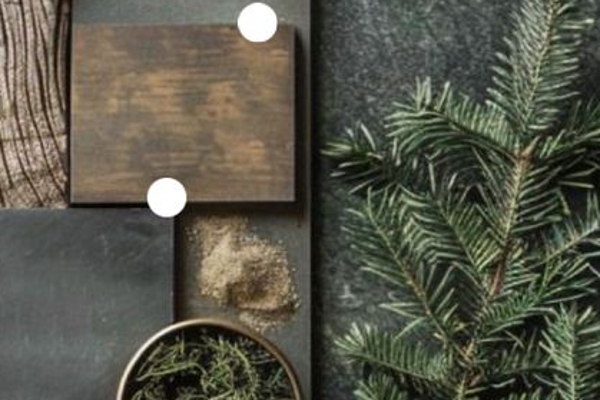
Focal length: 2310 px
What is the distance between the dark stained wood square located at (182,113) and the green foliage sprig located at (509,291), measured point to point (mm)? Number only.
145

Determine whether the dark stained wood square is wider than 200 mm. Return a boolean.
False

